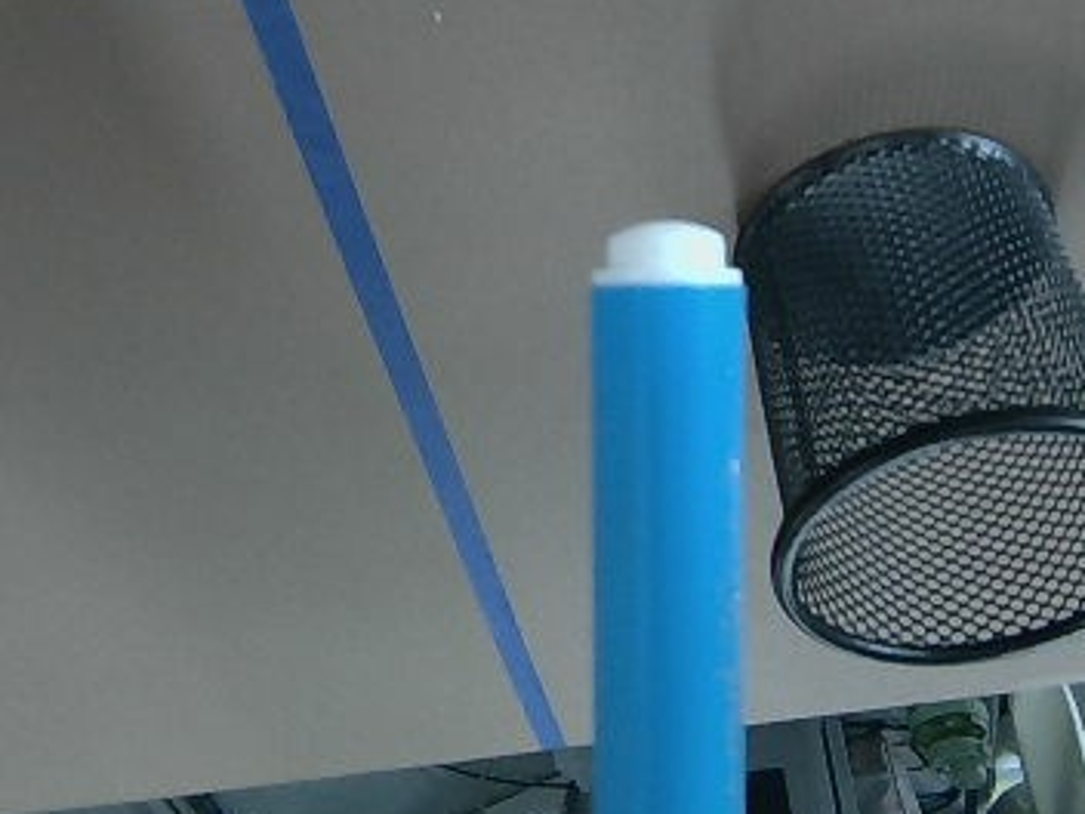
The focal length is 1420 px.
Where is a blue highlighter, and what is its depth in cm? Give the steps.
Position in the image: (667, 645)
Edges: (593, 649), (741, 649)
Size in the image = 741 - 593 = 148 px
True size ≈ 1.3 cm
Distance = focal length * true size / size in the image = 1420 * 1.3 / 148 = 12.5 cm
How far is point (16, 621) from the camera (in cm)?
47.9
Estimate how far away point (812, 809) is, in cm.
155.9
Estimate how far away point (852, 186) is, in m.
0.34
